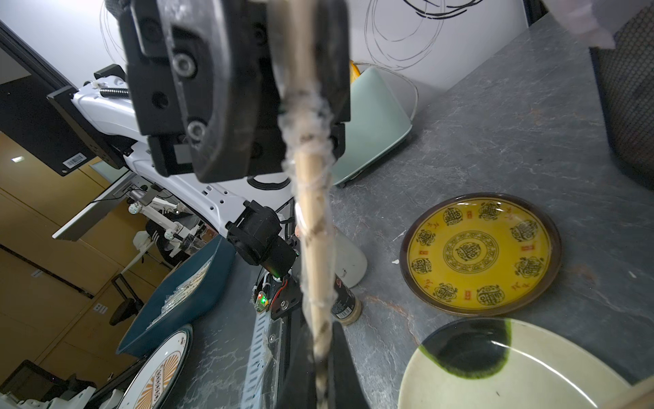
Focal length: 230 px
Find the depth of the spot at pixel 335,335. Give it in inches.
3.2 inches
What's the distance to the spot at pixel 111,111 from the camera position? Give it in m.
0.265 meters
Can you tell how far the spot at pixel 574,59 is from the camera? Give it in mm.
359 millimeters
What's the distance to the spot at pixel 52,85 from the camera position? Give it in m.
0.546 meters
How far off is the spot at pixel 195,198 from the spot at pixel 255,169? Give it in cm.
31.2 centimeters
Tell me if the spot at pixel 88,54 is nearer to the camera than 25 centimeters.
nope
